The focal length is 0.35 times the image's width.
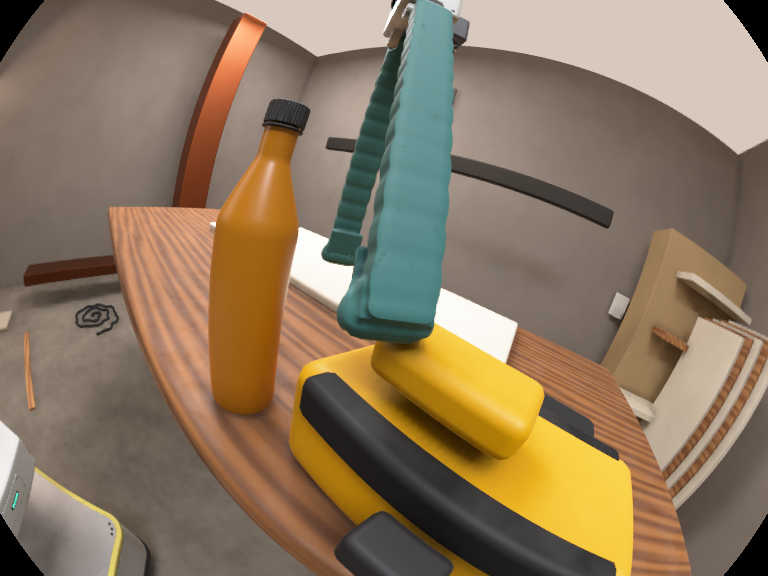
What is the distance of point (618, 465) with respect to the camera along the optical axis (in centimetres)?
11.8

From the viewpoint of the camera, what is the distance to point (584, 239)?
1.463 metres

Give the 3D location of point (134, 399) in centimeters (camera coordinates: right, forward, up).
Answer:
(-114.8, 77.5, -51.3)

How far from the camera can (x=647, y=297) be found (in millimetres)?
1021

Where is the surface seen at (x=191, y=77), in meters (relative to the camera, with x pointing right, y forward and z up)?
(-1.723, 1.422, 1.885)

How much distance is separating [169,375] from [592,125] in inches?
94.65

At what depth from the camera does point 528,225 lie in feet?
5.428

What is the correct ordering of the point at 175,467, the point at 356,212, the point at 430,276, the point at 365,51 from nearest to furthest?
1. the point at 430,276
2. the point at 356,212
3. the point at 175,467
4. the point at 365,51

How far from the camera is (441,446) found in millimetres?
129

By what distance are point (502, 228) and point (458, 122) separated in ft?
2.995

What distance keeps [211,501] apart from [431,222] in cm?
109.6

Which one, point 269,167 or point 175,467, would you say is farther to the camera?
point 175,467

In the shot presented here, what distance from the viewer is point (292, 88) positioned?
2372 mm

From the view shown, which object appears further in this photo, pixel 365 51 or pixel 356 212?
pixel 365 51

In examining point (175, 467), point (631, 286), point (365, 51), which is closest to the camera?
point (175, 467)

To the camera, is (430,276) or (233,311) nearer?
(430,276)

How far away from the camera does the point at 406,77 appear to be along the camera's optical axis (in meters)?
0.121

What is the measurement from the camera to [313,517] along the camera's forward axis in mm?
148

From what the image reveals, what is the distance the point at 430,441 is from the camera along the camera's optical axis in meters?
0.131

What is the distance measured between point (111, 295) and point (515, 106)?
3404mm

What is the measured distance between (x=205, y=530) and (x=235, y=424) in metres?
0.831

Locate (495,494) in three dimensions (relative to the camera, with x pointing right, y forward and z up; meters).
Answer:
(0.057, 0.100, -0.105)

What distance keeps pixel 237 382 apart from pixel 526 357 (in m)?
0.604
